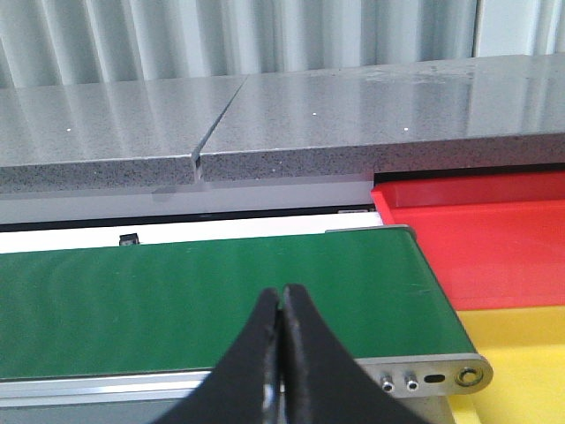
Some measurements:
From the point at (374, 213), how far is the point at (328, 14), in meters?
0.672 meters
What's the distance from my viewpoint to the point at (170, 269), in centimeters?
35.1 centimeters
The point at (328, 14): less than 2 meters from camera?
Yep
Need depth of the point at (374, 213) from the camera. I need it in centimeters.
55.8 centimeters
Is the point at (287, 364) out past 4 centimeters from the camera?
Yep
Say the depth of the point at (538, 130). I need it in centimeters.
51.4 centimeters
